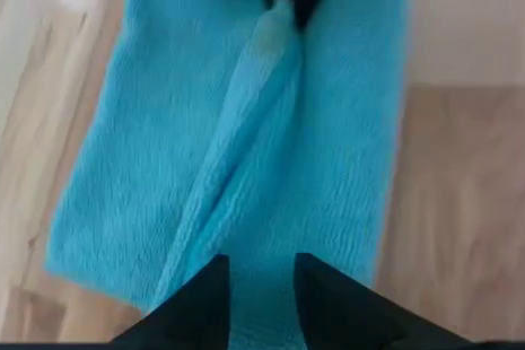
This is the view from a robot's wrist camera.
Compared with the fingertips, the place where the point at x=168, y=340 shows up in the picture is lower.
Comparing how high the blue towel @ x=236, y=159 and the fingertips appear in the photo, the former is higher.
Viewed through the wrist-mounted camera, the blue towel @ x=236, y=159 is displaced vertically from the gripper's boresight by 1.1 inches up.
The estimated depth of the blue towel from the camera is 4.7 inches.
